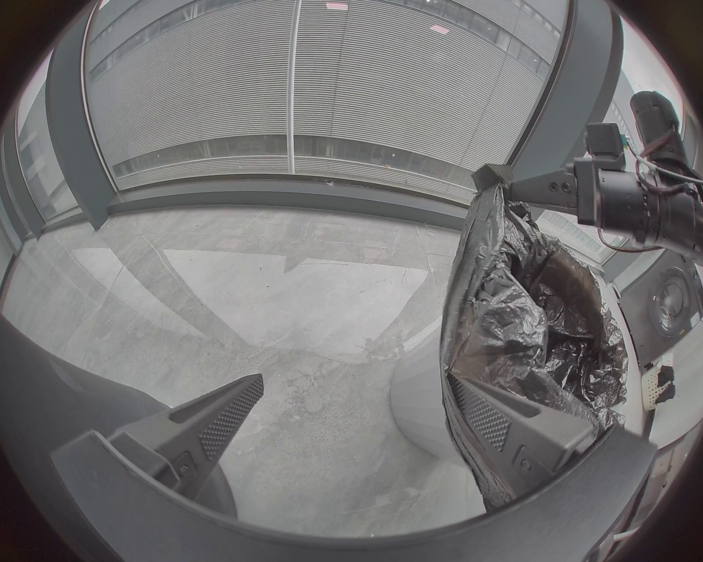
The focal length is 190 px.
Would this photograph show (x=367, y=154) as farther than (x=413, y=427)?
Yes

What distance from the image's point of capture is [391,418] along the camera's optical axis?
0.243 metres

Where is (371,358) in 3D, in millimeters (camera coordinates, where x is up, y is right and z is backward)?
(-122, 33, -291)

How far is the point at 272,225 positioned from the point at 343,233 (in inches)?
6.61

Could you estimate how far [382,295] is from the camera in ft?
1.178

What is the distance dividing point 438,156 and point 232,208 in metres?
0.570

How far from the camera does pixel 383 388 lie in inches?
10.56

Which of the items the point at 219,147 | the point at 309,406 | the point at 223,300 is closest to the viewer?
the point at 309,406

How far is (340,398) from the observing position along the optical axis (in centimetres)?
25.1

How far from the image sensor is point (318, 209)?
470mm

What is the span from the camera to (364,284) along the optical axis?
366 mm

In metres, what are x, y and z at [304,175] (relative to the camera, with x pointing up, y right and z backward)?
(0.291, -0.127, -0.466)

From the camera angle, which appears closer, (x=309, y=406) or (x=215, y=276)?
(x=309, y=406)

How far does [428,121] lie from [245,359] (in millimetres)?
628

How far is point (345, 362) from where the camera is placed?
282mm

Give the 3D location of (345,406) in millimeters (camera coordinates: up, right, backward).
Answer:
(-180, -8, -245)

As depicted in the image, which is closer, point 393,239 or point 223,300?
point 223,300

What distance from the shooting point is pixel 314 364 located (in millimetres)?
272

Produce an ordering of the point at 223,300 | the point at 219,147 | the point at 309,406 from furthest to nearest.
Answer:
the point at 219,147 → the point at 223,300 → the point at 309,406

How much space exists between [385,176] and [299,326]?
0.445 metres

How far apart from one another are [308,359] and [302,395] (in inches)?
2.14

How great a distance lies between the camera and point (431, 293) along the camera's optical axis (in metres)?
0.382

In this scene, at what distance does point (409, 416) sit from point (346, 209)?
467 millimetres
